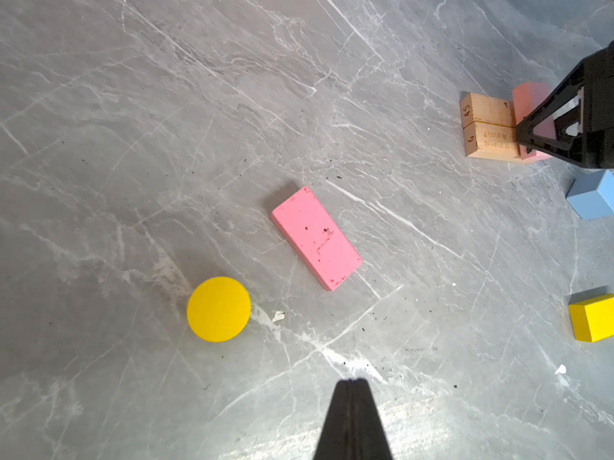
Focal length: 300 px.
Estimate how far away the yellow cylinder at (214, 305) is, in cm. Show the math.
Physical size ~ 3.0 cm
Endpoints: (196, 287), (240, 331)
Size in pixels = sqrt((240 - 196)**2 + (331 - 287)**2) = 62 px
Distance from the camera = focal length * physical size / size in pixels = 300 * 3.0 / 62 = 14.5 cm
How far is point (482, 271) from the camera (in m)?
0.253
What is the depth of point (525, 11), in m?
0.336
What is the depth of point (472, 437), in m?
0.224
